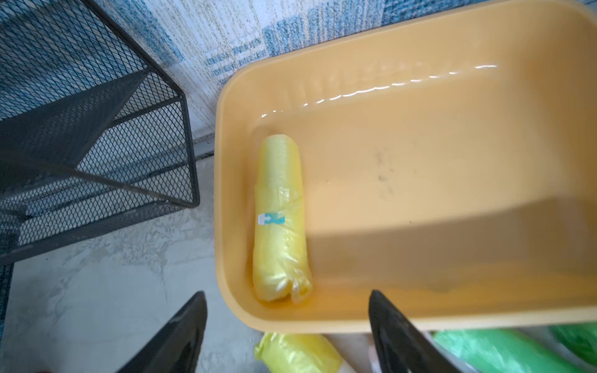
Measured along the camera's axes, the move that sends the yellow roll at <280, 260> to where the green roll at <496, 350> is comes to 0.159 m to the right, 0.050 m down and 0.031 m back.
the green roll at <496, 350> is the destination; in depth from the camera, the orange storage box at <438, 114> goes closer
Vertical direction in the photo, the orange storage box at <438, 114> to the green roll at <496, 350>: down.
